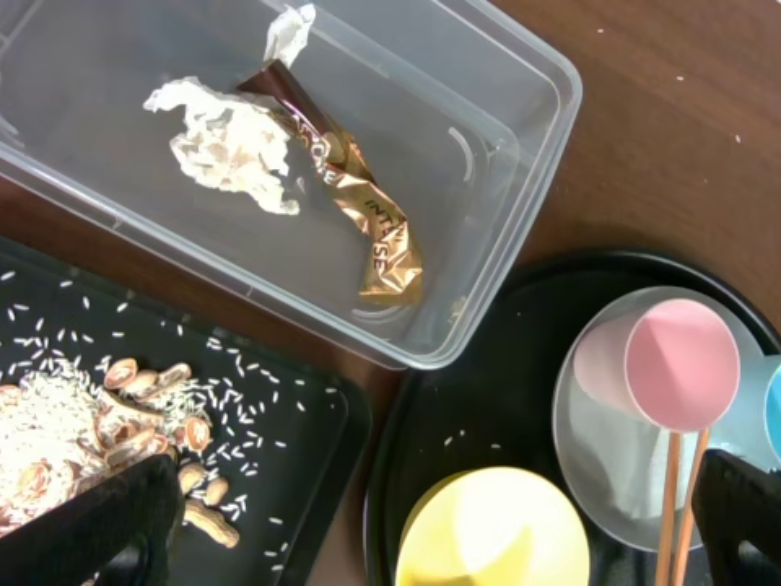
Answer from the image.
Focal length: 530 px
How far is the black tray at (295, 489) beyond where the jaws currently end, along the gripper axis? It's 6.6 in.
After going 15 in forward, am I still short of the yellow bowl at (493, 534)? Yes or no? no
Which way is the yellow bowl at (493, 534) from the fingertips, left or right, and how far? Something like 1.4 in to the right.
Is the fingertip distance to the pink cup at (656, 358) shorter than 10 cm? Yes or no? no
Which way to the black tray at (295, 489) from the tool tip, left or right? From what I can see, left.
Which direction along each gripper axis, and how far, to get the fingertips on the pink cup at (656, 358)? Move 5.2 in to the right, 4.1 in down and 7.9 in forward.
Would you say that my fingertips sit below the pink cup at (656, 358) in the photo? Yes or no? Yes.
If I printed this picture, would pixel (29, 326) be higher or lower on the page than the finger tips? In the picture, pixel (29, 326) appears higher than the finger tips.
